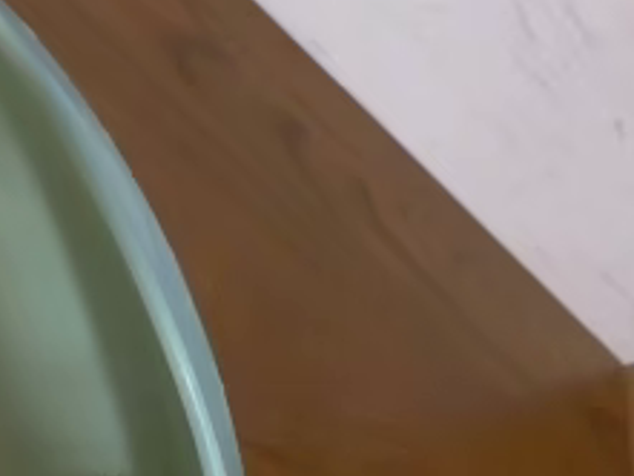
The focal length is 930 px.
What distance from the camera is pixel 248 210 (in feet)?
1.70

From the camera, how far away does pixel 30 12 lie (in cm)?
43.6

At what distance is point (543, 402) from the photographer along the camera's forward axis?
28.71 inches

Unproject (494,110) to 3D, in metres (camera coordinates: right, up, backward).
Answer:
(0.121, 0.088, -0.660)

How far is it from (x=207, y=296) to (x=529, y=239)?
1.201 ft

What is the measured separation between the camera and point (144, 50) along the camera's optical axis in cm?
49.5

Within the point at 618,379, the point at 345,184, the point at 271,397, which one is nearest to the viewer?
the point at 271,397

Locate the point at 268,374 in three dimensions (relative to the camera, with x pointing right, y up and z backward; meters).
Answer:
(-0.026, -0.071, -0.485)

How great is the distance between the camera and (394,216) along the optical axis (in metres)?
0.65

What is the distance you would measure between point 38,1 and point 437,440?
0.35 m

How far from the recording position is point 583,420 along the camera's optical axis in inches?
30.54

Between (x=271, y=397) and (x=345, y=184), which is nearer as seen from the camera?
(x=271, y=397)

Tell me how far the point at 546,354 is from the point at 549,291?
6.3 cm

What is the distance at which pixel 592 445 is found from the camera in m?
0.77

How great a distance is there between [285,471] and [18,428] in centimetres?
37.1

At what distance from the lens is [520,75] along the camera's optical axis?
63.6cm

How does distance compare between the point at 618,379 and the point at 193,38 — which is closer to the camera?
the point at 193,38

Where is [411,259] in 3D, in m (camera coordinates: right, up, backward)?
(0.063, -0.014, -0.645)

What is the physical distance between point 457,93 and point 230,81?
0.18 m

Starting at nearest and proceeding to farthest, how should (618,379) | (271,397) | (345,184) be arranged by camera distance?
(271,397), (345,184), (618,379)

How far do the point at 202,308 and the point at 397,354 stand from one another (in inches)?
6.74

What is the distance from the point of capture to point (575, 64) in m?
0.62

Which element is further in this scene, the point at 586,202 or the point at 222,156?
the point at 586,202
